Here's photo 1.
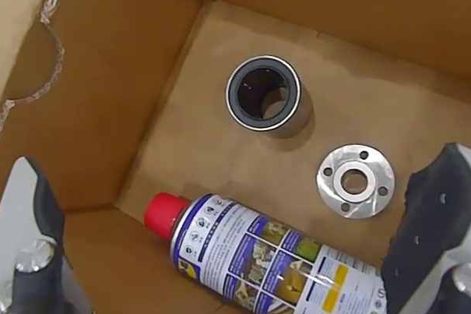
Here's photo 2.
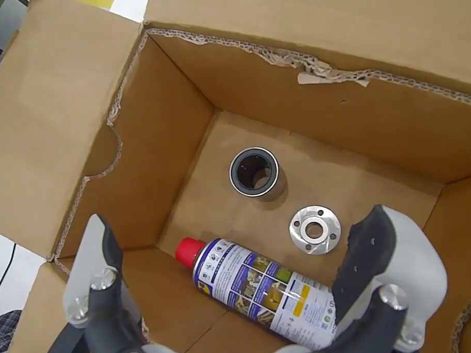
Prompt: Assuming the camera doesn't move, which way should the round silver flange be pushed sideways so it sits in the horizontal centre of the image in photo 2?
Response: Left

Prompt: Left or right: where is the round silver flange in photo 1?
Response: Right

